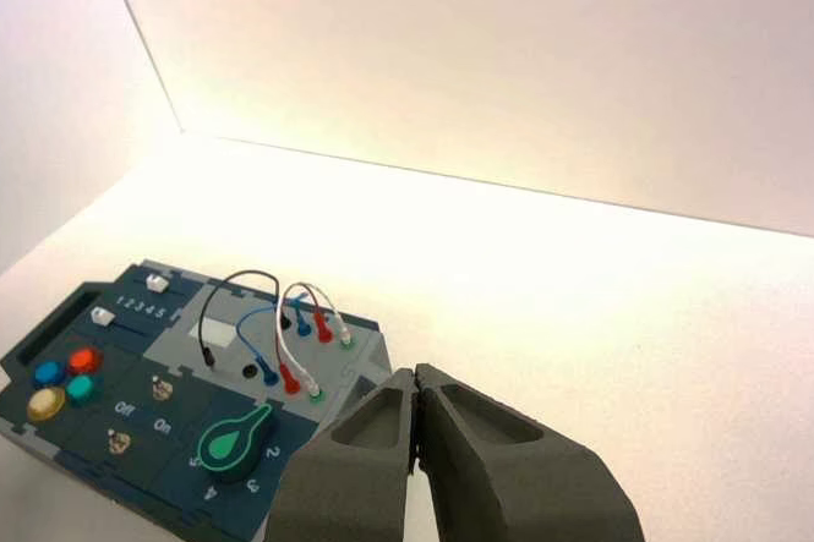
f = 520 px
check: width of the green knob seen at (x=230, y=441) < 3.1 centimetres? no
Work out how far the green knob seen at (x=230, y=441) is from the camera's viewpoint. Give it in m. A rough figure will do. 0.38 metres
